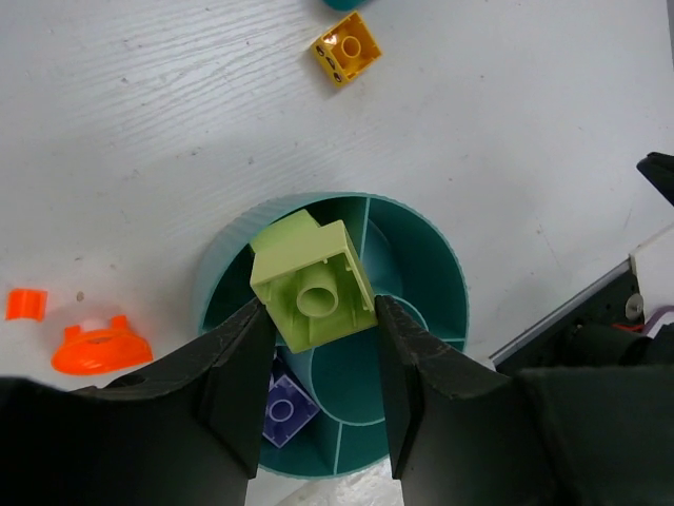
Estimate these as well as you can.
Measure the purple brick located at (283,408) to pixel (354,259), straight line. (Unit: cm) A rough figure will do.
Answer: Approx. 13 cm.
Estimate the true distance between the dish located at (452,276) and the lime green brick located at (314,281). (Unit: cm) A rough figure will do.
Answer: Approx. 12 cm.
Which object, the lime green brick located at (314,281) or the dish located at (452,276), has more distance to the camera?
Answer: The dish.
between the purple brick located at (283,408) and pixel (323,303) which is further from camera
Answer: The purple brick located at (283,408).
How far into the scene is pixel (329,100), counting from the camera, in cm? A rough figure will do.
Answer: Approx. 28 cm.
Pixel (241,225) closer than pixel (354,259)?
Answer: Nope.
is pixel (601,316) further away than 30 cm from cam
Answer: Yep.
